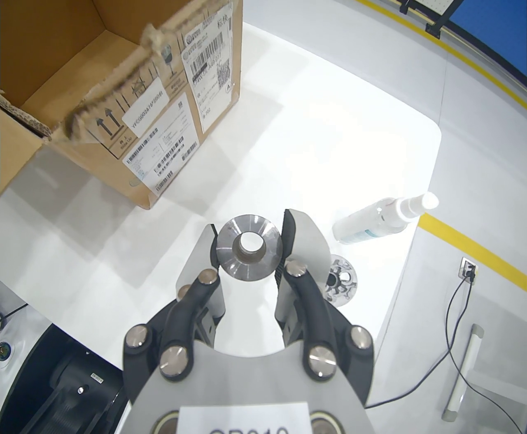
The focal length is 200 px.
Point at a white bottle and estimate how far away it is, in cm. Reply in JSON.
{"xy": [388, 216], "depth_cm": 18.9}
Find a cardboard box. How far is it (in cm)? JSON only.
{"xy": [127, 95], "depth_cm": 14.7}
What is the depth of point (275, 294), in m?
0.266
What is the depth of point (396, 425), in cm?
75.2
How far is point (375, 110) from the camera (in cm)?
34.5
